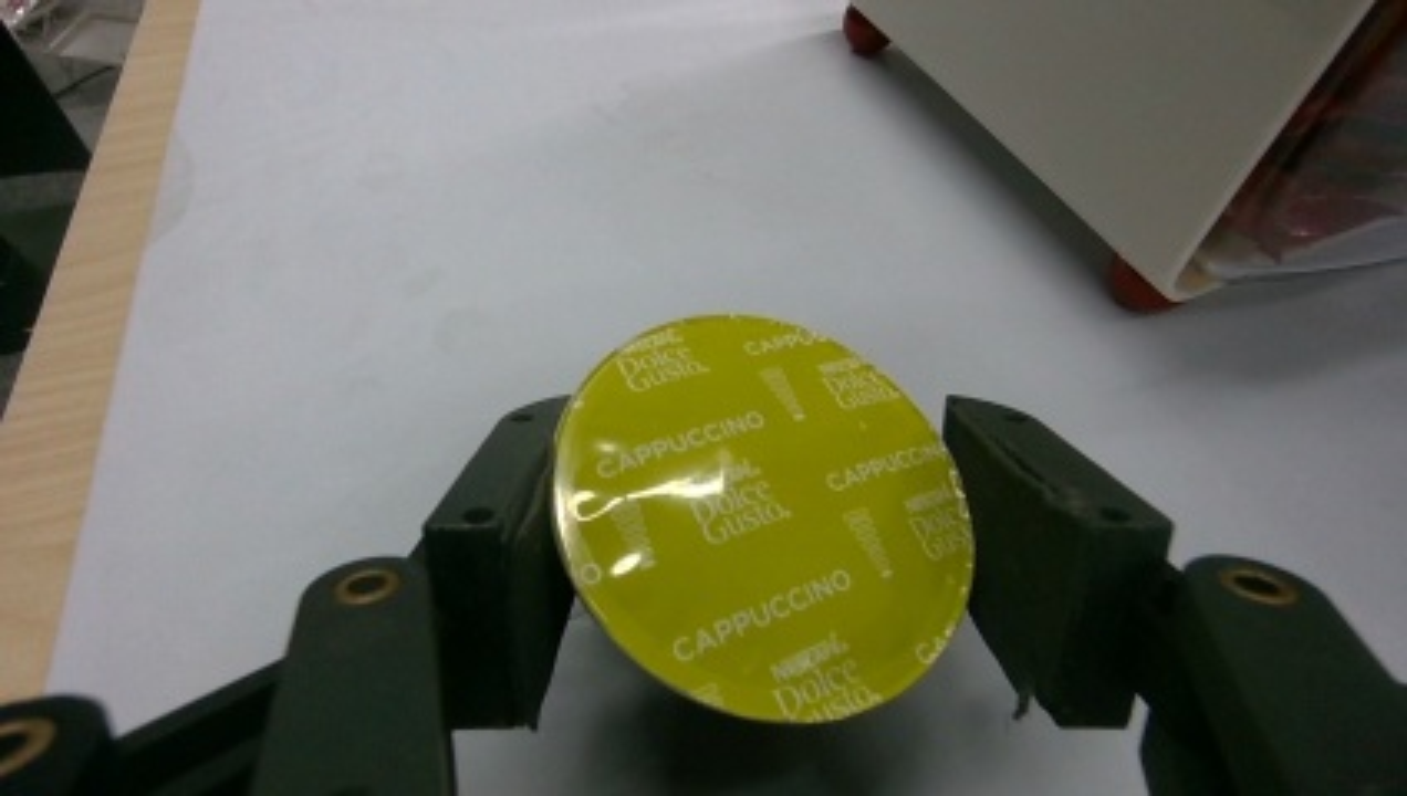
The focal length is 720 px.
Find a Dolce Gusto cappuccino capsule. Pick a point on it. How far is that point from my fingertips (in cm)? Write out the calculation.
Where the fingertips would meet: at (769, 439), depth: about 11.2 cm
Dolce Gusto cappuccino capsule: at (764, 525), depth: about 8.1 cm
Ahead = object depth - fingertip depth = 8.1 - 11.2 = -3.1 cm
Right of the fingertips: about -0.3 cm
Down from the fingertips: about 0.8 cm
Distance = sqrt(ahead^2 + right^2 + down^2) = sqrt((-3.1)^2 + (-0.3)^2 + 0.8^2) = 3.2 cm
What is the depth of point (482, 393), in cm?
14.3
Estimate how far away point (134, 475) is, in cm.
13.2
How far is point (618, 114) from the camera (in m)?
0.21
